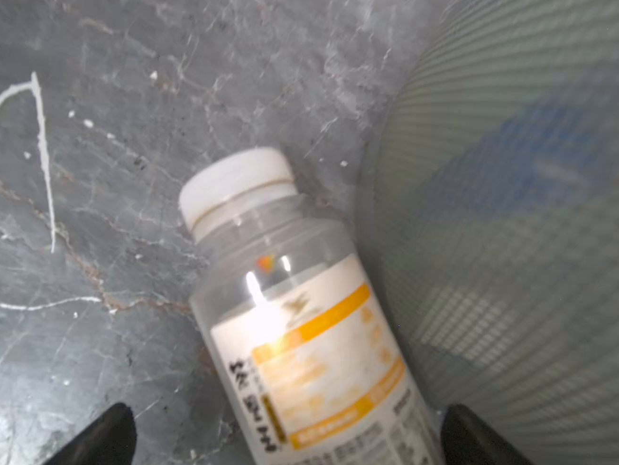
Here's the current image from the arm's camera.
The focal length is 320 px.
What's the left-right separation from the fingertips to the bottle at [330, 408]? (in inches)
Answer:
Roughly 0.5 in right for the bottle at [330, 408].
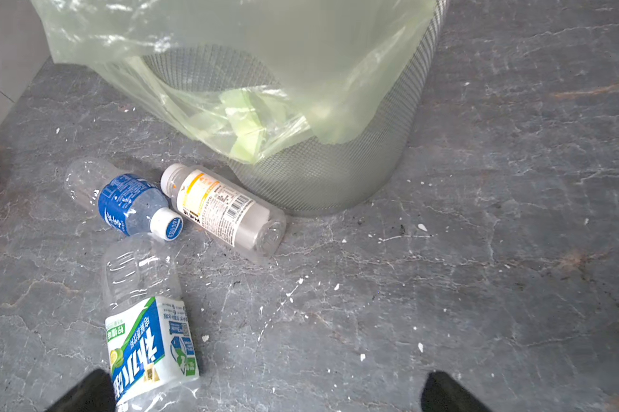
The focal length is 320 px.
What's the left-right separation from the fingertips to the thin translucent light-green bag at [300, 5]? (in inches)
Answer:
Roughly 0.5 in right for the thin translucent light-green bag at [300, 5].
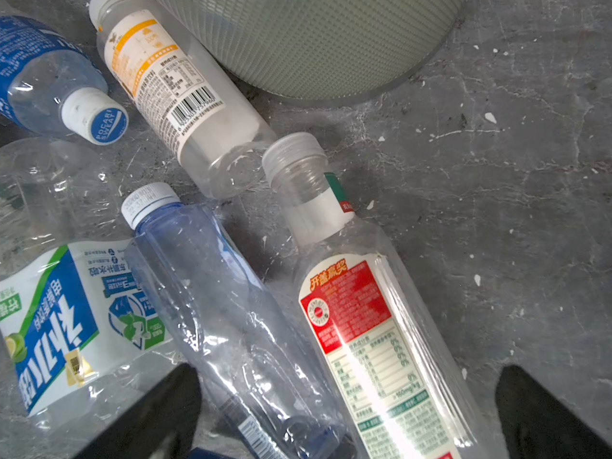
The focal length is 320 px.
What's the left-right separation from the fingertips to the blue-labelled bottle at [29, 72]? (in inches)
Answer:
Roughly 7.6 in left for the blue-labelled bottle at [29, 72].
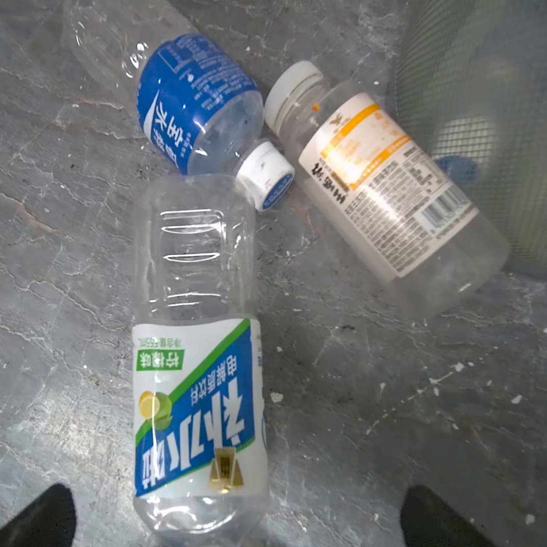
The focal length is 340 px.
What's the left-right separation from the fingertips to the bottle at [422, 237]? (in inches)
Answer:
Roughly 3.6 in right for the bottle at [422, 237].
